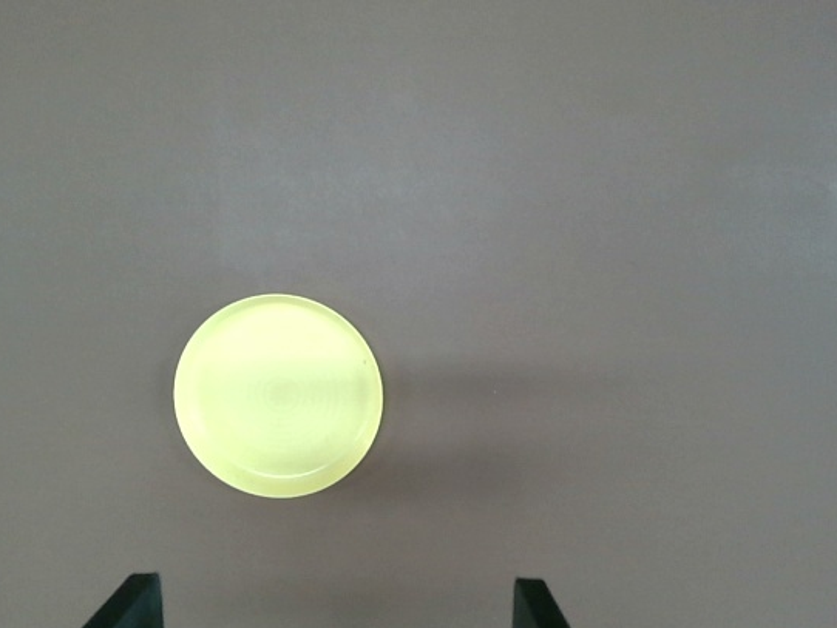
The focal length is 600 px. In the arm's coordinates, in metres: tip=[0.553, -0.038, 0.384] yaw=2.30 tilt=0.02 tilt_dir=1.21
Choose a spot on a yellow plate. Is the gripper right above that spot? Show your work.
Yellow plate: pixel (278, 397)
Going straight down, the gripper lands at: (361, 381)
Offset right in the image ≈ -0.076 m
Offset up in the image ≈ -0.014 m
Image right, in the arm's axes = (cos(yaw), sin(yaw)) = (cos(2.30), sin(2.30)) = (-0.666, 0.746)
Image up, in the arm's axes = (-sin(yaw), cos(yaw)) = (-0.746, -0.666)
Move = offset right × image right + offset up × image up = -0.076 × (-0.666, 0.746) + (-0.014) × (-0.746, -0.666) = (0.061, -0.047) m
Target = tip + move = (0.553, -0.038) + (0.061, -0.047) = (0.614, -0.085) m
Distance to move = √(0.061² + (-0.047)²) = 0.077 m
Lined up (within 0.02 m)? 0.077 ≥ 0.02, so no
